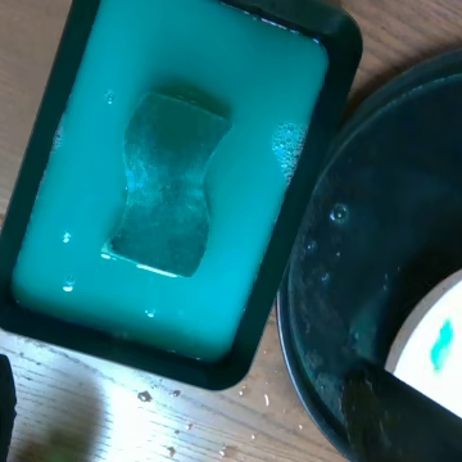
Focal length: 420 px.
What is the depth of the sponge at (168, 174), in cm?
28.7
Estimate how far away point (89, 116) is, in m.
0.29
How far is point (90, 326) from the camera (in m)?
0.31
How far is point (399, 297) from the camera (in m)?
0.33
